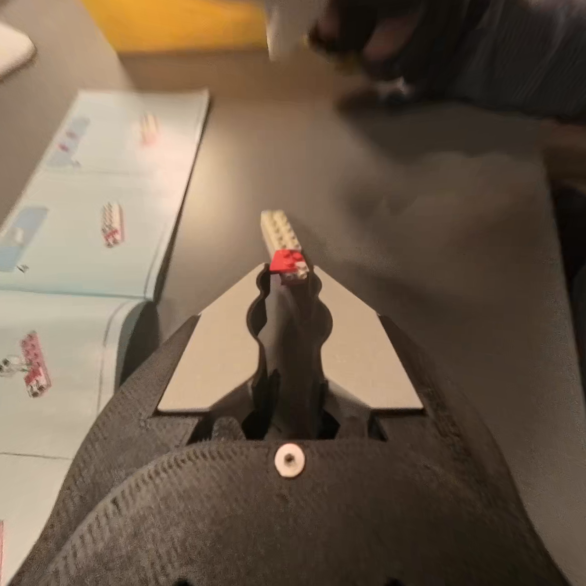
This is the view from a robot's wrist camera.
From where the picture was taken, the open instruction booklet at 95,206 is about 185 millimeters away.
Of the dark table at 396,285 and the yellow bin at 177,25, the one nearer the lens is the dark table.
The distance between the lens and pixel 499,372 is 141 millimeters.
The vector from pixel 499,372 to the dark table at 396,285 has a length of 74 millimeters.
